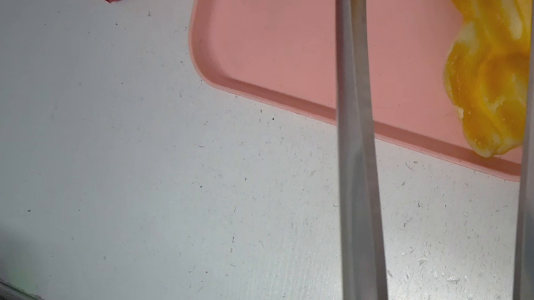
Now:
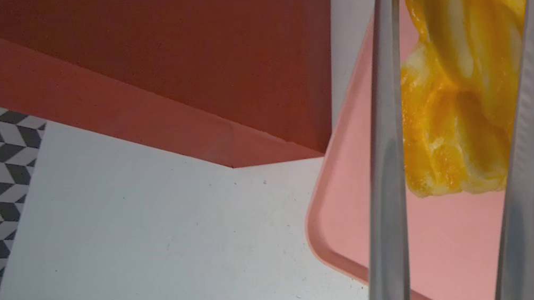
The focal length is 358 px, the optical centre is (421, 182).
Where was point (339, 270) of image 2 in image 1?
[240, 93]
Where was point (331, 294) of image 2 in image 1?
[238, 134]
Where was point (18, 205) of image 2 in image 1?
out of view
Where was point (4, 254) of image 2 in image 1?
out of view
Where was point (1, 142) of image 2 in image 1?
out of view
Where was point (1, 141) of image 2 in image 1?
out of view
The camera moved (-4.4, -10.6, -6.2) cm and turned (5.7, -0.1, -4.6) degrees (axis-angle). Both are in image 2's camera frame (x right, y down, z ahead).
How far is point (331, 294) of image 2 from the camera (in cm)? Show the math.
Same point in image 1: (238, 134)
Lens distortion: small, but non-square pixels can throw off triangulation
Depth by eye ≈ 30.4 cm
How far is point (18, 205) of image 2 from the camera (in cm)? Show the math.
Same point in image 1: out of view, so can't triangulate
Depth by eye ≈ 46.5 cm
